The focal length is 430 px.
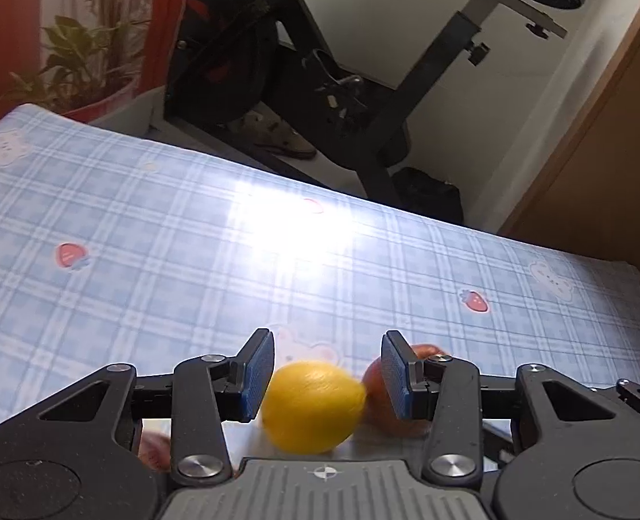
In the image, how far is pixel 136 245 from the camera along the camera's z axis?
1.044ft

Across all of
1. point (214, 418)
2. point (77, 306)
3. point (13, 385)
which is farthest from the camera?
point (77, 306)

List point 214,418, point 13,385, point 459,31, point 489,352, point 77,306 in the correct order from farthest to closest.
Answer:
point 459,31 > point 489,352 > point 77,306 > point 13,385 > point 214,418

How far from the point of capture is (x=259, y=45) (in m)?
0.952

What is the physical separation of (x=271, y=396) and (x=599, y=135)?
0.529m

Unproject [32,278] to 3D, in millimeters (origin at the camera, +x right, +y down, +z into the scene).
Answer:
(-214, 17, 267)

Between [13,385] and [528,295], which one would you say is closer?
[13,385]

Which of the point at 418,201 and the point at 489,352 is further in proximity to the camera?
the point at 418,201

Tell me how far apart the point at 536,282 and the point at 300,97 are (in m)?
0.778

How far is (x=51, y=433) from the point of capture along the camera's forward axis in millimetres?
63

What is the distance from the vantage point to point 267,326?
0.307m

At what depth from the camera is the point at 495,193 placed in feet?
3.347

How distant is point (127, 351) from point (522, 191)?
69.6 cm

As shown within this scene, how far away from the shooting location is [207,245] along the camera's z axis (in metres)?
0.341

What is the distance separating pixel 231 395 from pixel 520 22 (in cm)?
115.6

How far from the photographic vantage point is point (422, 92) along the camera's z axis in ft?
2.831

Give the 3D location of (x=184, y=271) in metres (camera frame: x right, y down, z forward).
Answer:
(-0.104, 0.010, 0.317)

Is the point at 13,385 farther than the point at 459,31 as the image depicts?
No

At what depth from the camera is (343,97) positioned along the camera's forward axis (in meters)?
0.760

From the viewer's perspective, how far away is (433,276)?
39.4cm

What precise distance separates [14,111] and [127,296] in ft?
0.992

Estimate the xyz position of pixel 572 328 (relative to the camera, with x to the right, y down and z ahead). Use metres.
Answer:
(0.271, 0.076, 0.399)

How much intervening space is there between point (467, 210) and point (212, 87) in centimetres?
84.1
